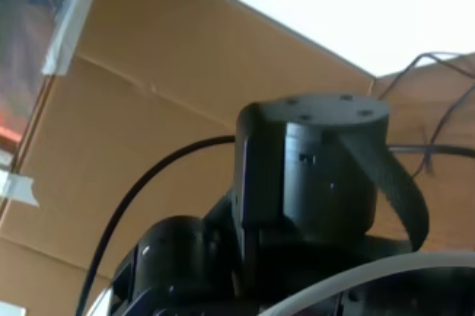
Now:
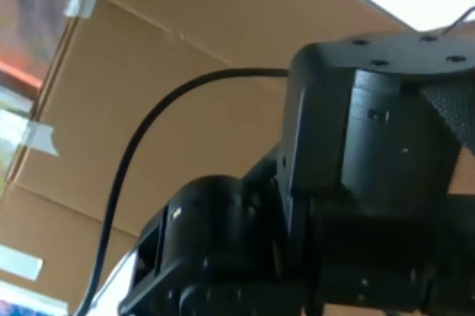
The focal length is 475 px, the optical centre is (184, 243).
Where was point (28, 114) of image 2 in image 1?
[8, 167]
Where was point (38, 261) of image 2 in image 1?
[21, 310]
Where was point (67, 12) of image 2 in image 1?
[44, 70]
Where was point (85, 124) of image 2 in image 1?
[64, 175]
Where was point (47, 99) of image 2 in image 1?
[26, 152]
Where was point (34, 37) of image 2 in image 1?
[12, 94]
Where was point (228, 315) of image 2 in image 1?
moved
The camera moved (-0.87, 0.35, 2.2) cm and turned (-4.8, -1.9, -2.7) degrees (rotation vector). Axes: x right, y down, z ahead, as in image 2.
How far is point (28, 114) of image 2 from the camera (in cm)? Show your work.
Match in image 1: (8, 167)
Lens distortion: small
Without the rotation = (8, 167) rotated by (4.8, 1.9, 2.7) degrees = (27, 119)
Disparity in y = 119 - 114 = 5 px, too small to triangulate
Depth by eye: about 89.0 cm
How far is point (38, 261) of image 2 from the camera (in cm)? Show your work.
Match in image 1: (21, 310)
Lens distortion: small
Without the rotation = (21, 310) rotated by (4.8, 1.9, 2.7) degrees = (38, 262)
Disparity in y = 262 - 261 = 1 px, too small to triangulate
Depth by eye: about 98.2 cm
